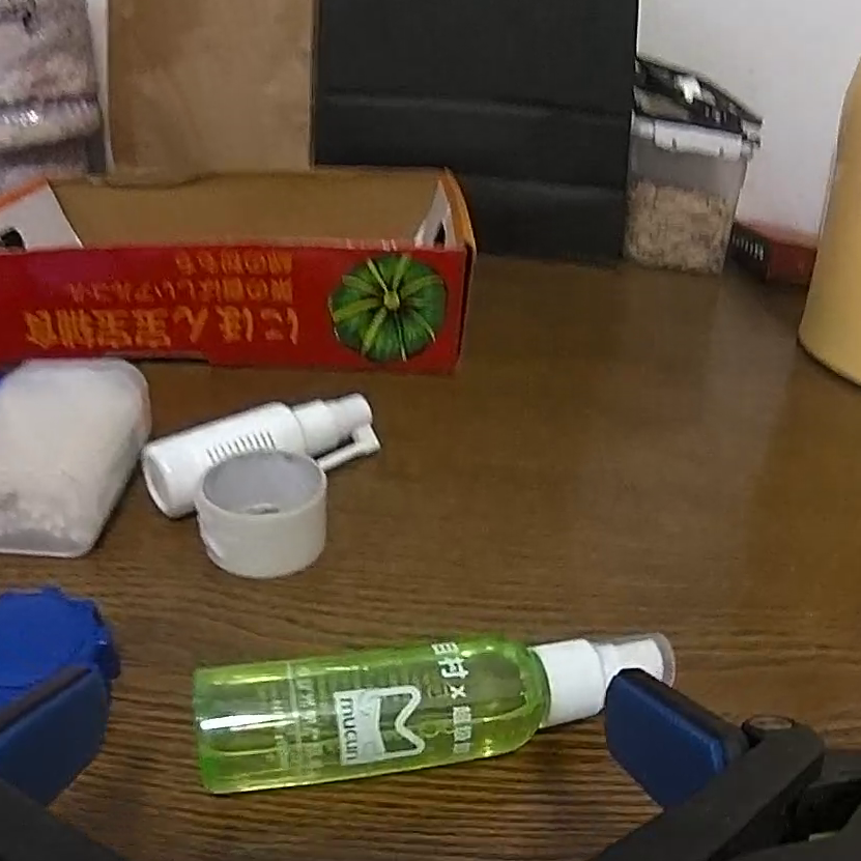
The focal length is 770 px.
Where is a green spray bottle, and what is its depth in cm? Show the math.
Location: (423, 705)
Endpoints: (427, 642), (442, 764)
Apparent size = sqrt((442 - 427)^2 + (764 - 642)^2) = 123 px
True size ≈ 3.2 cm
Depth = focal length * true size / apparent size = 770 * 3.2 / 123 = 20.0 cm
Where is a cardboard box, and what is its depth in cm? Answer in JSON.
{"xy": [348, 269], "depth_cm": 37.6}
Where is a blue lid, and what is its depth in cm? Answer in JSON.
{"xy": [21, 639], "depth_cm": 21.1}
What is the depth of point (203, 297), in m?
0.388
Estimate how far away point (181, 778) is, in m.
0.194
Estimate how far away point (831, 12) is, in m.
0.547
